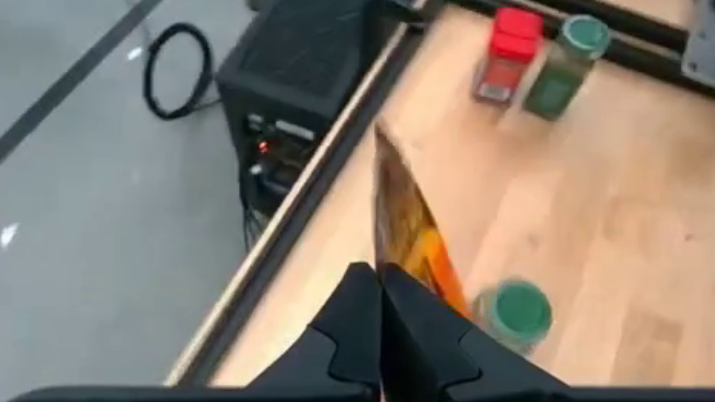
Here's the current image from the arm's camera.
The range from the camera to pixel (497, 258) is 477 millimetres.
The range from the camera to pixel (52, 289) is 1253 millimetres.
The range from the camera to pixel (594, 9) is 622 millimetres.
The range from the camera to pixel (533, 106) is 551 millimetres.
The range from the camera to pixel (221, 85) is 904 millimetres.
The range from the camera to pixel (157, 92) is 1515 millimetres.
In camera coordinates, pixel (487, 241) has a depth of 484 millimetres.
